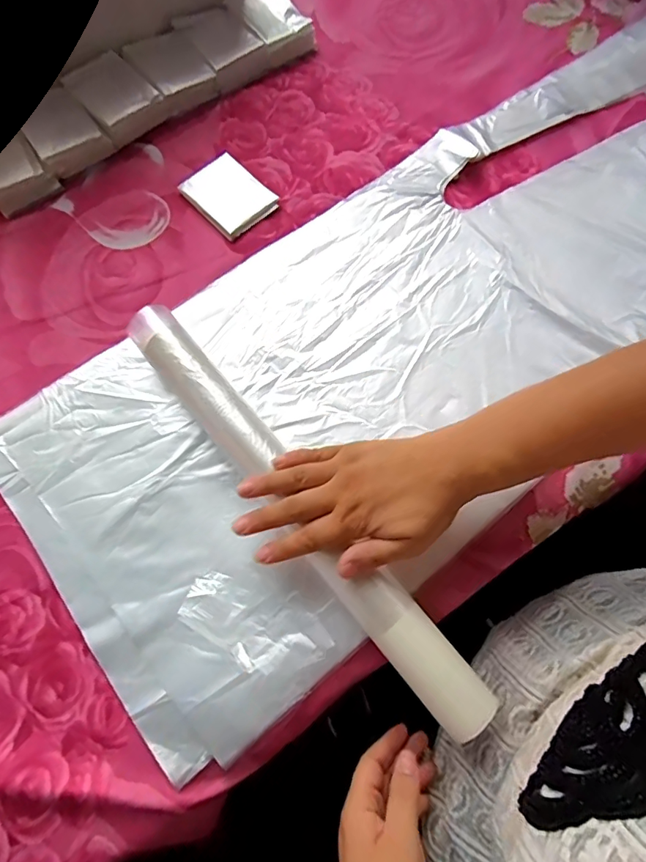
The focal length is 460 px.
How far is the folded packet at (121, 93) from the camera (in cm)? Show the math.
Endpoints: (87, 62), (147, 132)
Physical size ≈ 9.5 cm
Size in pixels = √((147 - 87)² + (132 - 62)²) = 92 px
Distance = focal length × physical size / size in pixels = 460 × 9.5 / 92 = 47.5 cm
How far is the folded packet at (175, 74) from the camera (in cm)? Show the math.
Endpoints: (147, 38), (201, 104)
Physical size ≈ 9.1 cm
Size in pixels = √((201 - 147)² + (104 - 38)²) = 85 px
Distance = focal length × physical size / size in pixels = 460 × 9.1 / 85 = 49.2 cm
